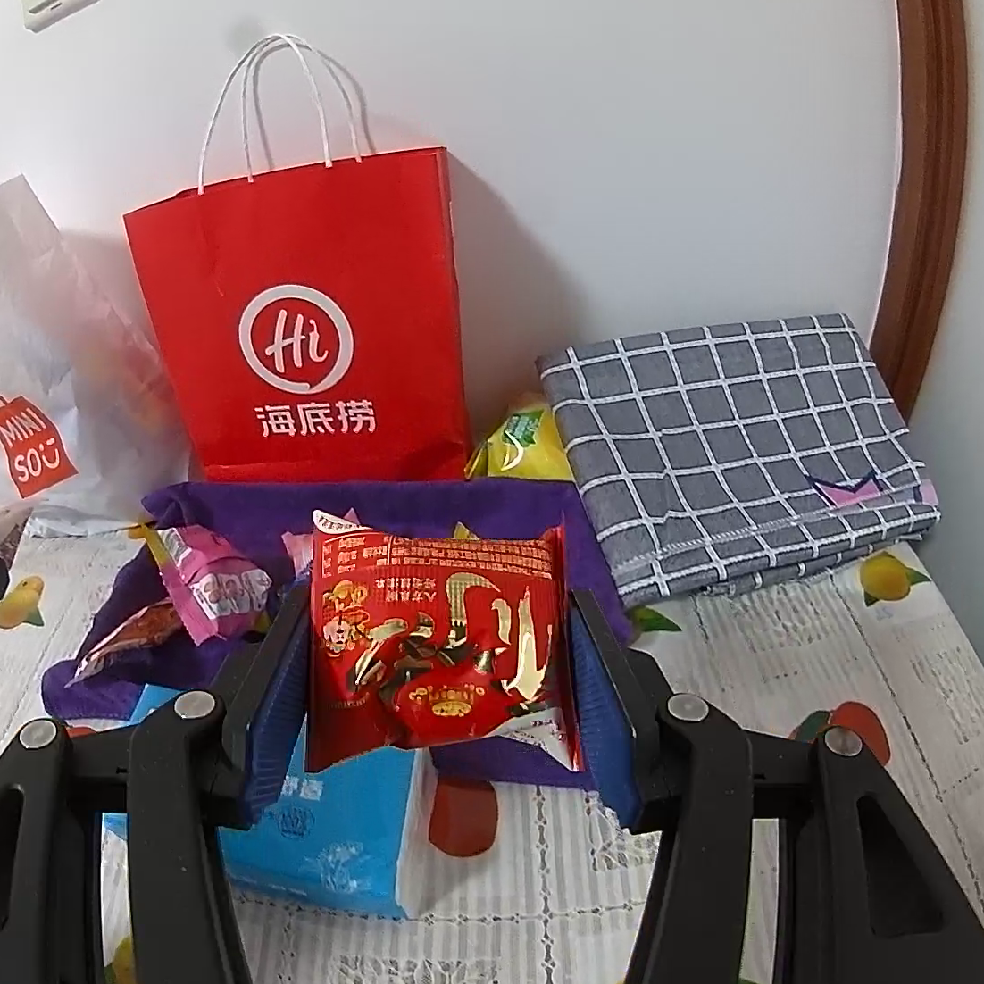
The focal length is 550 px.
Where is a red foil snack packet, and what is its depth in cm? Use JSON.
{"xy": [437, 640], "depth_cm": 9.5}
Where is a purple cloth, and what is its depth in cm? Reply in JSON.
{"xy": [249, 515], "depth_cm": 43.1}
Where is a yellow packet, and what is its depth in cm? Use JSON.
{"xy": [527, 446], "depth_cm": 42.4}
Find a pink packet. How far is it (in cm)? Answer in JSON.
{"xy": [214, 584], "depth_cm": 30.0}
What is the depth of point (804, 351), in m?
0.421
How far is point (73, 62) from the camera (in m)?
0.309
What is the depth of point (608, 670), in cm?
8.4
